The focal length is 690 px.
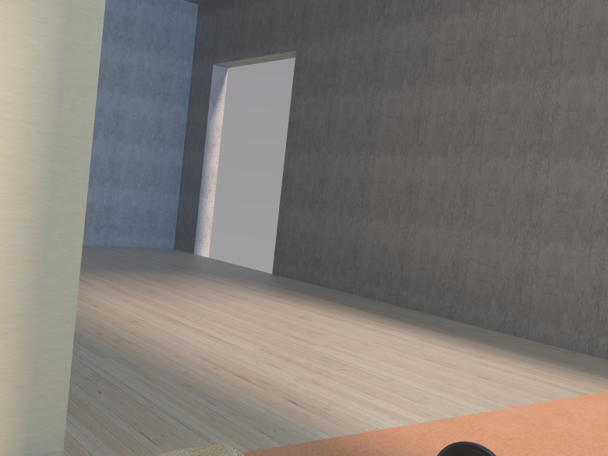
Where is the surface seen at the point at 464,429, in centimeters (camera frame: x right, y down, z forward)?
(54, 68, 234)

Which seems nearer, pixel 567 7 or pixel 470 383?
pixel 470 383

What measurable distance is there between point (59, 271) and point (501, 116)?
11.7 feet

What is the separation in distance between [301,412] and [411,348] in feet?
4.68

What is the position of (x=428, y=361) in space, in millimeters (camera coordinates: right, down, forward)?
(600, 645, 3373)

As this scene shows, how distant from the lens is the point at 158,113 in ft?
24.8

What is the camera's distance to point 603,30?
161 inches

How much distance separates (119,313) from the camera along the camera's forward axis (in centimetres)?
367

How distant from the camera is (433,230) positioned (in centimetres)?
497

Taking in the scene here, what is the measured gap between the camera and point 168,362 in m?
2.78

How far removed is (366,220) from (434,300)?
2.98 feet

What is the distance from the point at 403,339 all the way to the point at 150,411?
6.60 ft

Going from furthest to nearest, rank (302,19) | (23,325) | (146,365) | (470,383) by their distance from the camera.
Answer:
1. (302,19)
2. (470,383)
3. (146,365)
4. (23,325)

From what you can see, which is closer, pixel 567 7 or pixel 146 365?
pixel 146 365

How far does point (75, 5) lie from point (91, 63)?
0.14 metres

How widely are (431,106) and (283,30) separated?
2059 mm

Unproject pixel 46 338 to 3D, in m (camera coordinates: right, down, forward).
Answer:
(-0.64, 0.28, 1.70)

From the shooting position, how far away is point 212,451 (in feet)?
4.31

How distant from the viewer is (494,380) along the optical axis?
124 inches

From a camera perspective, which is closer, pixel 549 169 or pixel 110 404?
pixel 110 404

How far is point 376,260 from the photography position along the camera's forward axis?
538 centimetres

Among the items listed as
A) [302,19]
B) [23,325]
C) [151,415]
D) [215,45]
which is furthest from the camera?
[215,45]

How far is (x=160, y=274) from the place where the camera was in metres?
5.44
